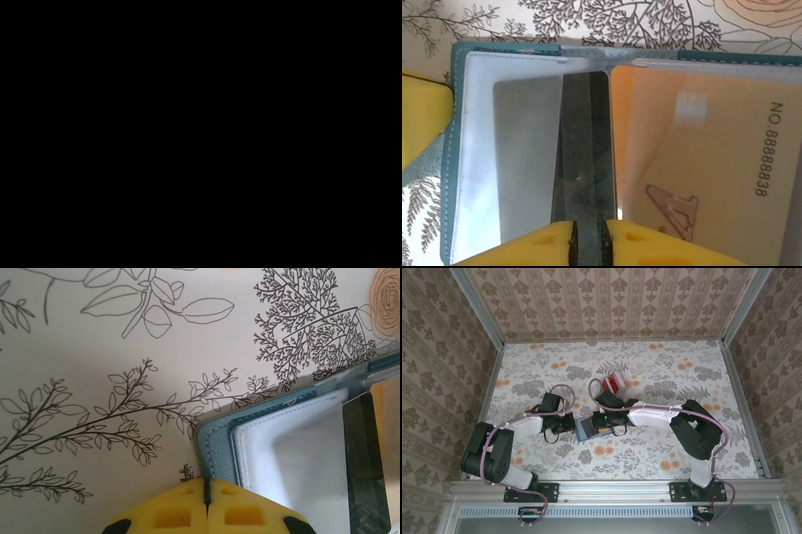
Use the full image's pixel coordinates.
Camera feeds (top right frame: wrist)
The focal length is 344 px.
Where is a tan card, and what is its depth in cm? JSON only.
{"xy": [715, 158], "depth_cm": 9.4}
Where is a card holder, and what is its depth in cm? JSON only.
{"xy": [698, 57], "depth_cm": 11.1}
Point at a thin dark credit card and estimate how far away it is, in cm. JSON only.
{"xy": [584, 150], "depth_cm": 11.3}
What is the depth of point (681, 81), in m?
0.098
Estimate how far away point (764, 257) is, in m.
0.091
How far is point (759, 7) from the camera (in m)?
0.102
